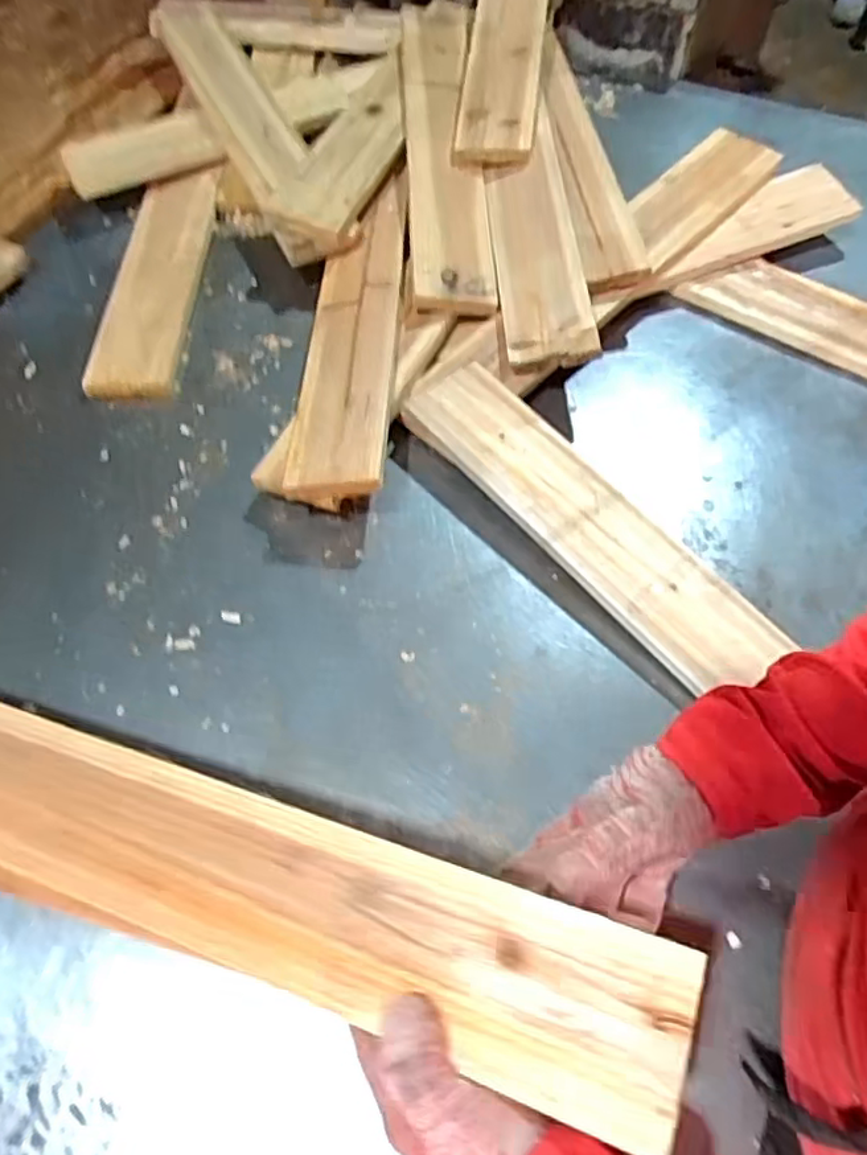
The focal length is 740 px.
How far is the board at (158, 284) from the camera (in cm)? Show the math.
Edge pixels: (184, 176), (126, 398)
Actual span ~ 23.3 cm
Span in pixels = sqrt((184 - 126)**2 + (398 - 176)**2) = 229 px
Depth = focal length * actual span / span in pixels = 740 * 23.3 / 229 = 75.3 cm
